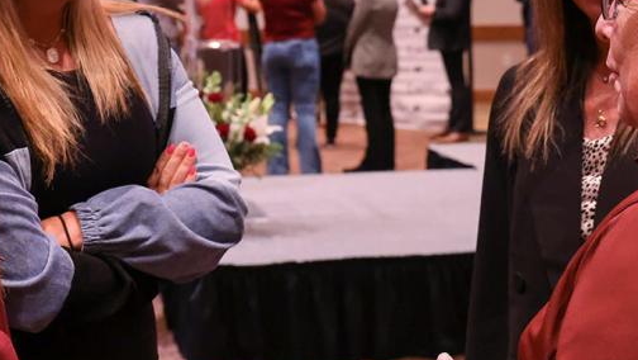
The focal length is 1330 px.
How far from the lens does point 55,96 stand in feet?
5.87

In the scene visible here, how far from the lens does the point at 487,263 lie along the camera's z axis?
2.20m

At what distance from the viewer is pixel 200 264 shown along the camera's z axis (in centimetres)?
190

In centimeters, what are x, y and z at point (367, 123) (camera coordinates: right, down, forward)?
(32, -38, 891)

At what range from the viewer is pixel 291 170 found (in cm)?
940

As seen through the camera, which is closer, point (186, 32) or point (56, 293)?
point (56, 293)

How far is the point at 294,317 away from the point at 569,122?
2.93 metres

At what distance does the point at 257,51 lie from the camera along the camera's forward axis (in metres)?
11.1

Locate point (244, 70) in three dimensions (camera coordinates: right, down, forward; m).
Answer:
(-0.49, -0.73, 8.88)

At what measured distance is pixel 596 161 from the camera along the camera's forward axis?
199 cm

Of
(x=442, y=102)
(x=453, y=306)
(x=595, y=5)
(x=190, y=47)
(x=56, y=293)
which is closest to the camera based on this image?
(x=56, y=293)

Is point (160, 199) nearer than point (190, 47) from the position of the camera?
Yes

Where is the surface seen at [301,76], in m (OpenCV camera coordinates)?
(-0.11, -0.66, 8.57)

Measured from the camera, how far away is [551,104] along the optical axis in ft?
6.77

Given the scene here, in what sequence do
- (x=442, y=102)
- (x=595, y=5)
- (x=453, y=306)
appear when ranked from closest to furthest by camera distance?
1. (x=595, y=5)
2. (x=453, y=306)
3. (x=442, y=102)

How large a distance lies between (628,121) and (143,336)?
2.62ft

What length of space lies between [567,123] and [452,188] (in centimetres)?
412

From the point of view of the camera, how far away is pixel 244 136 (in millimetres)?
5429

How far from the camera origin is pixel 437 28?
10.3 meters

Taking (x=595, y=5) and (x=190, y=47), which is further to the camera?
(x=190, y=47)

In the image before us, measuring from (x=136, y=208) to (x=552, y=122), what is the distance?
0.66m

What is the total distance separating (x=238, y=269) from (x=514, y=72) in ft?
8.78

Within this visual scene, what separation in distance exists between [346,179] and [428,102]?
483 centimetres
